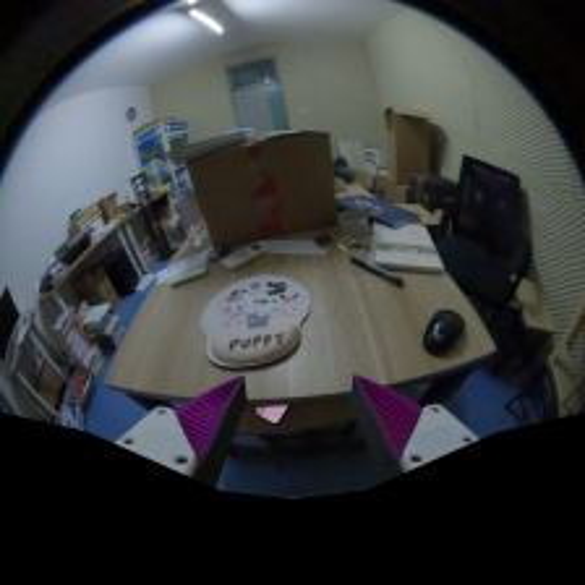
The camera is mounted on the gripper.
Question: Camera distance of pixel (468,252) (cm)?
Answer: 96.5 centimetres

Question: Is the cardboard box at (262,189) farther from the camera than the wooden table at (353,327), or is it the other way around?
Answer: the cardboard box

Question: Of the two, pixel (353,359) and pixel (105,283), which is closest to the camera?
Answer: pixel (353,359)

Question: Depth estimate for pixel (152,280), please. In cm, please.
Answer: 208.7 centimetres

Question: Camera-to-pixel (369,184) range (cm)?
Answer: 245.9 centimetres

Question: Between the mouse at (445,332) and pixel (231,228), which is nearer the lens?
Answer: the mouse at (445,332)

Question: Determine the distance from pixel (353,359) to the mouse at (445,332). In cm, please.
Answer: 15.9 centimetres

